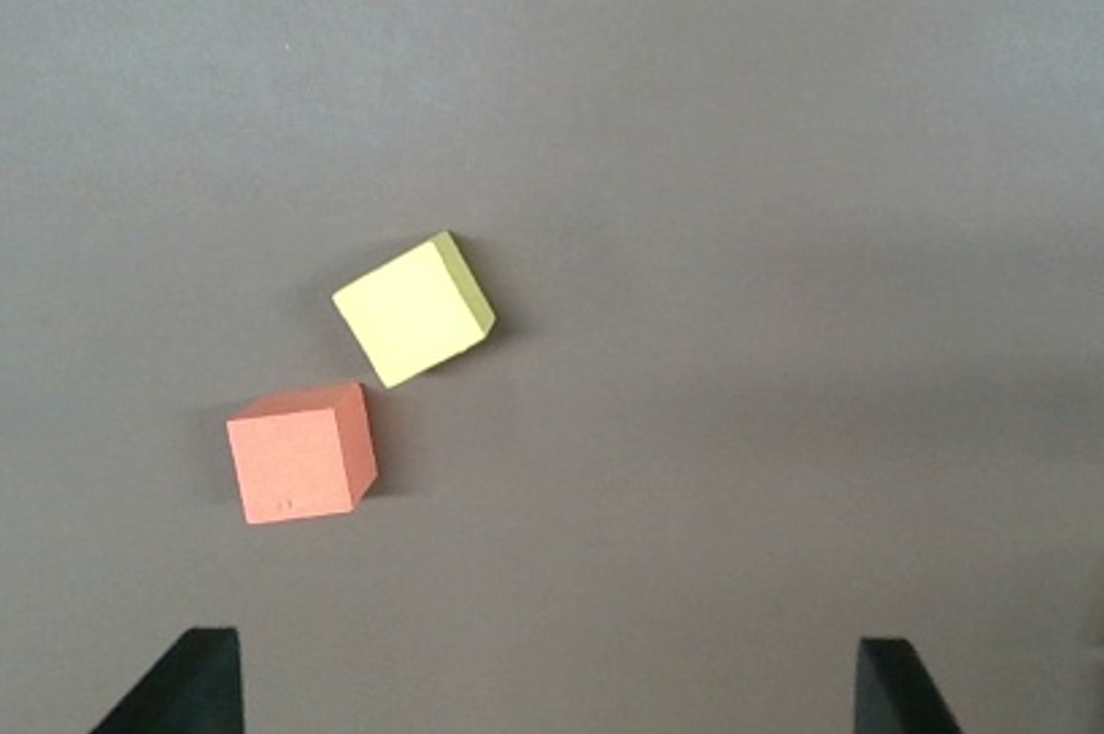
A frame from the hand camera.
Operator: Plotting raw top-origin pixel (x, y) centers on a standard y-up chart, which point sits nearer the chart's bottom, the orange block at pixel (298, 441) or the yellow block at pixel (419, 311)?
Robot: The yellow block.
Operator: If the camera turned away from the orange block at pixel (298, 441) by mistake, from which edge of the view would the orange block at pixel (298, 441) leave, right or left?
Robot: Left.
